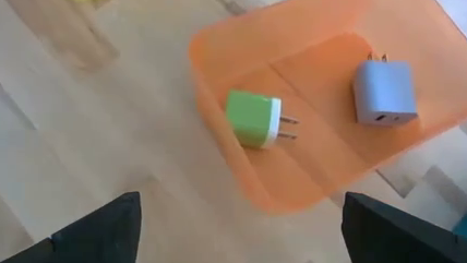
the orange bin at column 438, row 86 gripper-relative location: 18 cm right, 0 cm up, 21 cm forward
